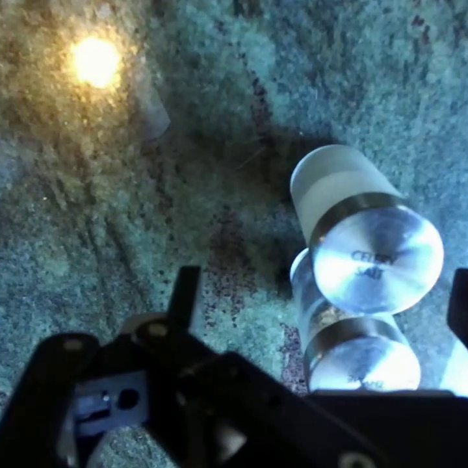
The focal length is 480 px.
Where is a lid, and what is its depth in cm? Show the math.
Pixel: (376, 244)
Opposite edges: (311, 256), (442, 249)
Size in pixels = √((442 - 311)² + (256 - 249)²) = 131 px
Actual size ≈ 4.6 cm
Depth = focal length × actual size / size in pixels = 480 × 4.6 / 131 = 16.9 cm
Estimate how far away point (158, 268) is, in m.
0.27
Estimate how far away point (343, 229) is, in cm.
16.4
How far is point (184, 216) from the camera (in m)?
0.26
